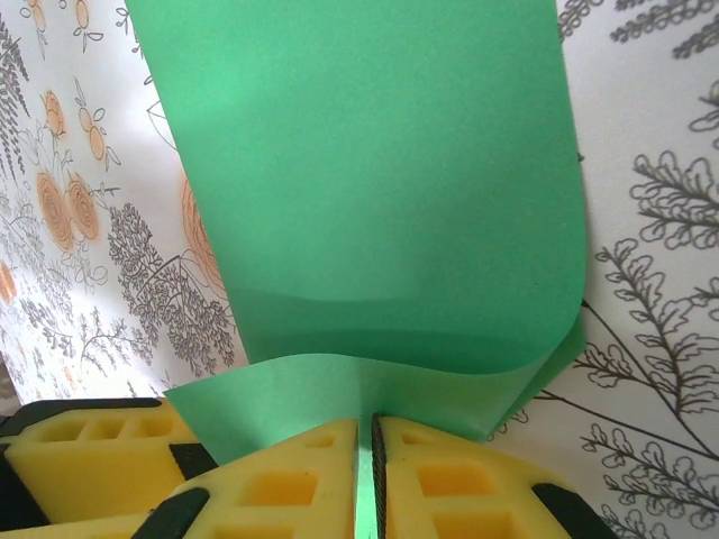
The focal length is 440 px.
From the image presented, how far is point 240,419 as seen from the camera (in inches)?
4.37

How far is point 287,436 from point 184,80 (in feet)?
0.312

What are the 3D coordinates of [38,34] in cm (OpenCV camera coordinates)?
(-12.4, -9.0, 16.7)

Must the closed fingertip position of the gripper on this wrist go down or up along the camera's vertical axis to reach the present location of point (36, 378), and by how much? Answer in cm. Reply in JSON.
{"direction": "down", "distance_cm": 6.3}

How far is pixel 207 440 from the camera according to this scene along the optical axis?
0.118m

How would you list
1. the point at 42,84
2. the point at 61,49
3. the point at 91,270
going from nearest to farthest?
the point at 61,49
the point at 42,84
the point at 91,270

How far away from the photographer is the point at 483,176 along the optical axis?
70 mm

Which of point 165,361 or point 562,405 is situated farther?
point 165,361

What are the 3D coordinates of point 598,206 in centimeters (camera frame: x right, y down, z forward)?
(3.3, -0.9, 6.1)

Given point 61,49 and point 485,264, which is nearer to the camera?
point 485,264

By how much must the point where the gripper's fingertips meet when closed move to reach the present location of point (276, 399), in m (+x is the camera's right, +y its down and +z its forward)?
(-0.021, -0.005, 0.010)

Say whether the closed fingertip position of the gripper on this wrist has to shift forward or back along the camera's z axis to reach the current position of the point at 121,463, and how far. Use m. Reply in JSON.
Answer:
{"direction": "forward", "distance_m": 0.023}

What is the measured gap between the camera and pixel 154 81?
12.5cm

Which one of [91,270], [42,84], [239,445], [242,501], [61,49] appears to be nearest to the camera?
[242,501]

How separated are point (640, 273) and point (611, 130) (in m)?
0.020

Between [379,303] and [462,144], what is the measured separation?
3.6 centimetres

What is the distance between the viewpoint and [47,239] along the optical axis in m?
0.240

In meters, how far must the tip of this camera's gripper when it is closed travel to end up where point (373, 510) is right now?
0.024

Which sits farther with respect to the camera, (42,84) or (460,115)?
(42,84)

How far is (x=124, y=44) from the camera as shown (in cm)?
13.0

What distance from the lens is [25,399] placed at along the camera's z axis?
1.529 ft

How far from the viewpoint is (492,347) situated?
7.6 cm

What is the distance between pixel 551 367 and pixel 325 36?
0.072 m

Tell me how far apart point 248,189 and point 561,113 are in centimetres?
7.4

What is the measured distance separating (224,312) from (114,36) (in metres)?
0.091

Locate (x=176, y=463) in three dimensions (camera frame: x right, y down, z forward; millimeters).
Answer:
(-51, 53, 119)

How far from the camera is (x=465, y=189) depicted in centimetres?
7.2
